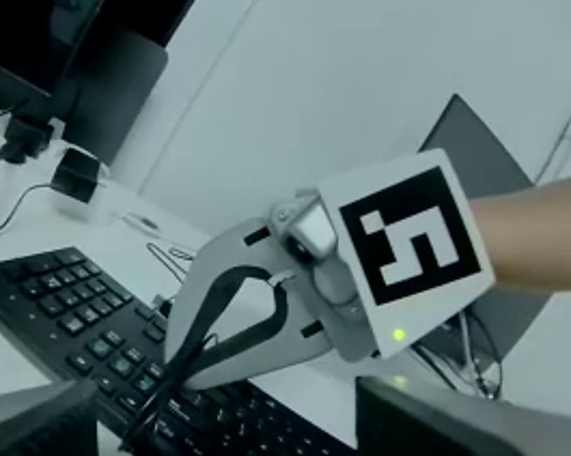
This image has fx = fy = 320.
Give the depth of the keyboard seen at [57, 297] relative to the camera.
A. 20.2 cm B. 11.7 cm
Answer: A
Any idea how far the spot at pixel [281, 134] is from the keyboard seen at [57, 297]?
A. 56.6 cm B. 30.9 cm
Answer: A
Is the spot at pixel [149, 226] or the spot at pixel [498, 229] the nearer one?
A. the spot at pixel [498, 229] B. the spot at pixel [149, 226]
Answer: A
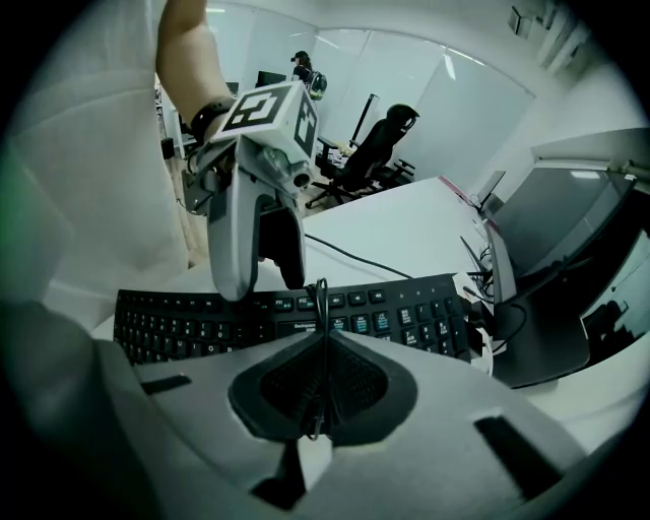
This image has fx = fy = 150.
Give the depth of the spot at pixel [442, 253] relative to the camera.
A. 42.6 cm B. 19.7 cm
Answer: A
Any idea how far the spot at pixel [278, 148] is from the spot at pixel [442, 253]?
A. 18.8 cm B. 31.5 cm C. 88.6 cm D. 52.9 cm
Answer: D
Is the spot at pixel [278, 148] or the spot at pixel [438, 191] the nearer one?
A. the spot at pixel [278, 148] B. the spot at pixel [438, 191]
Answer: A
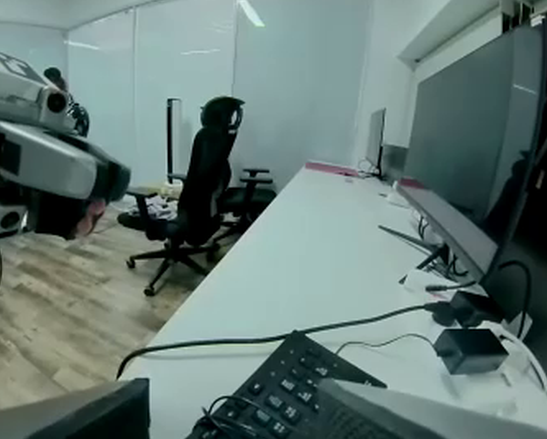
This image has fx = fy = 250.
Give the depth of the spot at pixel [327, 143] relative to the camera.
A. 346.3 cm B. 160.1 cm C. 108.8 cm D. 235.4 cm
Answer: D
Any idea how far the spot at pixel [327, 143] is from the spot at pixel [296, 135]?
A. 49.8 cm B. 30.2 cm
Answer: B
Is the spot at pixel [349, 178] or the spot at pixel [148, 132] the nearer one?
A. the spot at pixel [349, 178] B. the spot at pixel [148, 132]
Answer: A
